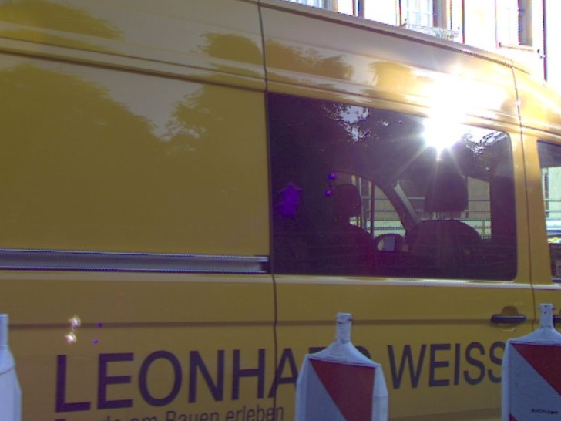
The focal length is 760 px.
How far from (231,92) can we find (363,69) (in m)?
0.72

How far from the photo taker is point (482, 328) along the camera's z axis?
3.38 m

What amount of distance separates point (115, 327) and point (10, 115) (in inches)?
30.4

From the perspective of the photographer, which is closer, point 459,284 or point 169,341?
point 169,341

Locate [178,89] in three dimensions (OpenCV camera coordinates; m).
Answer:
(-0.39, -0.44, 2.87)

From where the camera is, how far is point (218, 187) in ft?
9.54

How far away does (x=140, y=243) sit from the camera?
8.82 feet

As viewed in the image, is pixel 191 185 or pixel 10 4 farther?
pixel 191 185

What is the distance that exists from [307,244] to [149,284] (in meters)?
0.66

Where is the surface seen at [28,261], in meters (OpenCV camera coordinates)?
(-0.82, 0.16, 2.42)

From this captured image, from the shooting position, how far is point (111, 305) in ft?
8.39

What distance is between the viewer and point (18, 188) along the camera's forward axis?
7.99 feet

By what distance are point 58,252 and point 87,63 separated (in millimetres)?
656

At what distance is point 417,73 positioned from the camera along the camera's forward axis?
11.9 feet

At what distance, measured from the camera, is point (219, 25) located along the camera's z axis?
300cm

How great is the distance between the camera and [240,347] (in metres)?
2.87

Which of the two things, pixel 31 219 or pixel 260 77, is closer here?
pixel 31 219

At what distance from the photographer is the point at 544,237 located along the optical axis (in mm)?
3223

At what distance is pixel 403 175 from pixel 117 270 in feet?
4.49

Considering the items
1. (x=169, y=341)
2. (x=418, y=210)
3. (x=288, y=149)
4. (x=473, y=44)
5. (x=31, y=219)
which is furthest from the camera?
(x=473, y=44)

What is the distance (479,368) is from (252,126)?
5.09ft

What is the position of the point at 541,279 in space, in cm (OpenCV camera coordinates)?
(124, 32, 377)

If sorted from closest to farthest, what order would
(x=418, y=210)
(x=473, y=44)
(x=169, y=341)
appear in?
(x=169, y=341)
(x=418, y=210)
(x=473, y=44)
